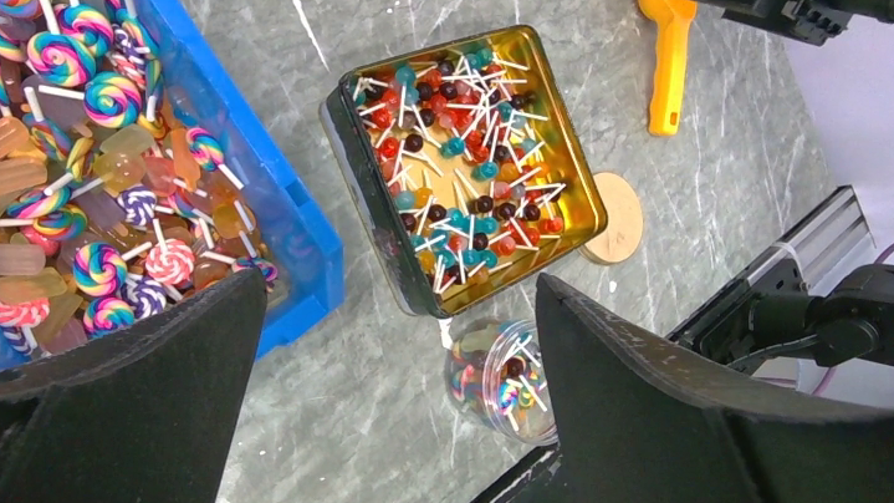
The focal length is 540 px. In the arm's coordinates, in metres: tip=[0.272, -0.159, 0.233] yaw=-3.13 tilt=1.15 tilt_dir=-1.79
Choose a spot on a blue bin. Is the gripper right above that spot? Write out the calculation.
Blue bin: at (310, 249)
Spot straight below the gripper: (252, 309)
Error right in the image ~ 0.009 m
Error up in the image ~ 0.026 m
Image right, in the arm's axes = (cos(yaw), sin(yaw)) = (cos(-3.13), sin(-3.13)) = (-1.000, -0.012)
Image up, in the arm's axes = (-sin(yaw), cos(yaw)) = (0.012, -1.000)
Move = error right * image right + error up * image up = 0.009 * (-1.000, -0.012) + 0.026 * (0.012, -1.000) = (-0.009, -0.026) m
Goal = tip + move = (0.272, -0.159) + (-0.009, -0.026) = (0.263, -0.185) m
Distance to move = sqrt((-0.009)**2 + (-0.026)**2) = 0.028 m
Lined up (within 0.02 m)? 0.028 >= 0.02, so no
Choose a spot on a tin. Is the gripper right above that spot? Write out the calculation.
Tin: at (586, 199)
Spot straight below the gripper: (252, 309)
Error right in the image ~ 0.243 m
Error up in the image ~ 0.090 m
Image right, in the arm's axes = (cos(yaw), sin(yaw)) = (cos(-3.13), sin(-3.13)) = (-1.000, -0.012)
Image up, in the arm's axes = (-sin(yaw), cos(yaw)) = (0.012, -1.000)
Move = error right * image right + error up * image up = 0.243 * (-1.000, -0.012) + 0.090 * (0.012, -1.000) = (-0.242, -0.093) m
Goal = tip + move = (0.272, -0.159) + (-0.242, -0.093) = (0.030, -0.252) m
Distance to move = sqrt((-0.242)**2 + (-0.093)**2) = 0.259 m
Lined up (within 0.02 m)? 0.259 >= 0.02, so no
